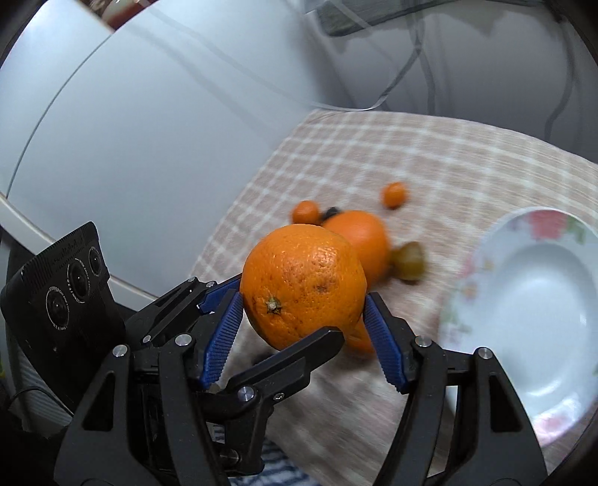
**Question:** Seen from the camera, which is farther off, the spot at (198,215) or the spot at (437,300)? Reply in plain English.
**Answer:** I think the spot at (198,215).

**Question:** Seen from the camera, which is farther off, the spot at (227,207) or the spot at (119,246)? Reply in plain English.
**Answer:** I think the spot at (227,207).

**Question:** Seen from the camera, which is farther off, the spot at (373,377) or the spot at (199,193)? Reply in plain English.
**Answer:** I think the spot at (199,193).

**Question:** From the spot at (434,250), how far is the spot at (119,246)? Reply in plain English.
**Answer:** They're about 43.9 cm apart.

